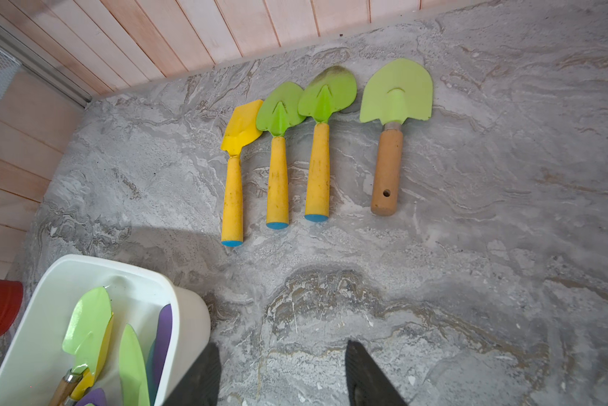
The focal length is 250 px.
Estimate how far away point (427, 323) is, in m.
0.203
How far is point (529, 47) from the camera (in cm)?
24.1
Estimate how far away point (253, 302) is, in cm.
26.7
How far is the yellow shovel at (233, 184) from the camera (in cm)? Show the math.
Actual size ≈ 19.2 cm
Opposite edges: (223, 244), (247, 103)
Size in the image = √((247 − 223)² + (244 − 103)²) = 143 px
Distance = focal length × actual size / size in the image = 250 × 19.2 / 143 = 33.6 cm
